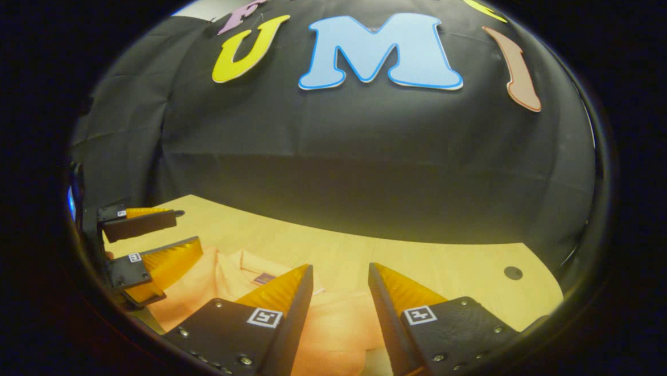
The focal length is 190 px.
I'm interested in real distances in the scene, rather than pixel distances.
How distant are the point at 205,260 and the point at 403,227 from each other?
1.276 ft

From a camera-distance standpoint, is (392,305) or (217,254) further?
(217,254)

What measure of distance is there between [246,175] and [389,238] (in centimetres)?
39.6

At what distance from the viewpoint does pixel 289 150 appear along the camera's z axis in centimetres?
39.3

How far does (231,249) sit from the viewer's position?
0.287 meters

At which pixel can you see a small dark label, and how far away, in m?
(263, 277), 0.227 m

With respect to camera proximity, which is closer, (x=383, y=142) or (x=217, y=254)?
(x=217, y=254)

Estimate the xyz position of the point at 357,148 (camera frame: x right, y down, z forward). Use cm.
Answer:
(4.7, -8.7, 34.9)

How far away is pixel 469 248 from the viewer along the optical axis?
0.980 feet

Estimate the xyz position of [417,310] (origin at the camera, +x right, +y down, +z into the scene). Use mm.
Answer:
(40, 67, 62)

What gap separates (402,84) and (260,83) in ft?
1.193

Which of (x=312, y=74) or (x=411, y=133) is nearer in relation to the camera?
(x=411, y=133)

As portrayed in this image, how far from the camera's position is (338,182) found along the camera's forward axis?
0.376 meters

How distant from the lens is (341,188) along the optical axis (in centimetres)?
37.8

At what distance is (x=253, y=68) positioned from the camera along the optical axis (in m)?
0.383

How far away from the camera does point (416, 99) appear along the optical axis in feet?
0.950

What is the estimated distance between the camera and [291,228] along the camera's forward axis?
39.7 cm

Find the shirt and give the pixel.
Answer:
(333, 331)

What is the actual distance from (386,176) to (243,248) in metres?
0.318
